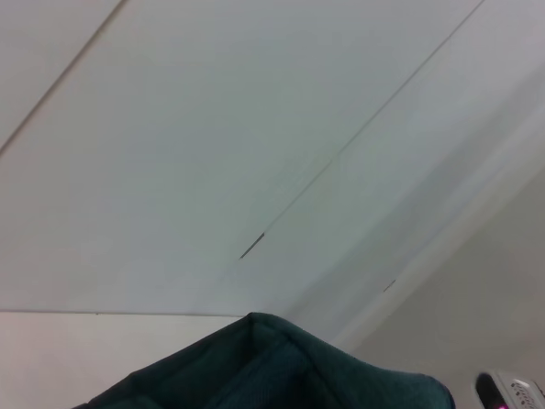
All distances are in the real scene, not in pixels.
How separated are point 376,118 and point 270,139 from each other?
17.0 cm

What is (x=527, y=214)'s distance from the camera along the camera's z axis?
1.591 meters

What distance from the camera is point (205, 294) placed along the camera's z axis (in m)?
0.720

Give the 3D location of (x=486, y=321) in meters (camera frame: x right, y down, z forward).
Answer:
(0.603, 0.330, 1.595)

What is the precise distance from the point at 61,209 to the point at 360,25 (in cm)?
29.7

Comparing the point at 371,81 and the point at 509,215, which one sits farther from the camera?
the point at 509,215

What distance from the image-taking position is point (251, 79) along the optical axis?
1.502ft

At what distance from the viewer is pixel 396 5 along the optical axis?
1.676ft

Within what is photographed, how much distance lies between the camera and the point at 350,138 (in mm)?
650

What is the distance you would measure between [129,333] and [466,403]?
50.21 inches

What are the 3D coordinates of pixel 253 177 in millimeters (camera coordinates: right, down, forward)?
(-19, -28, 576)

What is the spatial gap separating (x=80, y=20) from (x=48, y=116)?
7.0cm

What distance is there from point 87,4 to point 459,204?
1047mm

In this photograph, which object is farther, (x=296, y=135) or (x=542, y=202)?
(x=542, y=202)

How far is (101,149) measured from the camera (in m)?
0.410

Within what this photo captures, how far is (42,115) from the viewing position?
356 mm

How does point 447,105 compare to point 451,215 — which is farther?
point 451,215

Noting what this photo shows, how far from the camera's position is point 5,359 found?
0.441 meters

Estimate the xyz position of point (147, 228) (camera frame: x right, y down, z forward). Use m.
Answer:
(-0.117, 0.023, 0.524)

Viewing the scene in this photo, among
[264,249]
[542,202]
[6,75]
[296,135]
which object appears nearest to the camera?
[6,75]

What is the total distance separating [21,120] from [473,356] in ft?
4.981

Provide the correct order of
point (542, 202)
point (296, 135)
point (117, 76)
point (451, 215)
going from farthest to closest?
point (542, 202)
point (451, 215)
point (296, 135)
point (117, 76)

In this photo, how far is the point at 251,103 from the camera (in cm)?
48.1
